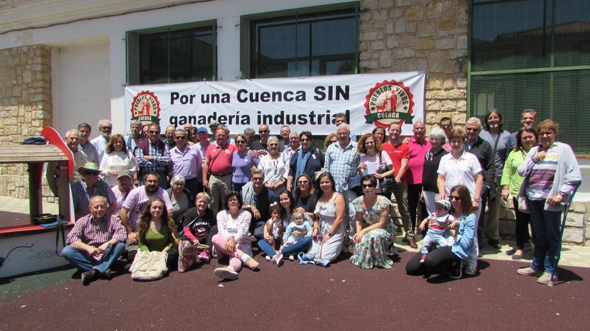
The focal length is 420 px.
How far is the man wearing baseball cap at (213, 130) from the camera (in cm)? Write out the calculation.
Opposite edges: (217, 121), (211, 142)
Actual size ≈ 38.1 cm
Size in the image = √((217 − 211)² + (142 − 121)²) = 22 px
Depth = focal length × actual size ÷ size in the image = 420 × 38.1 ÷ 22 = 727.4 cm
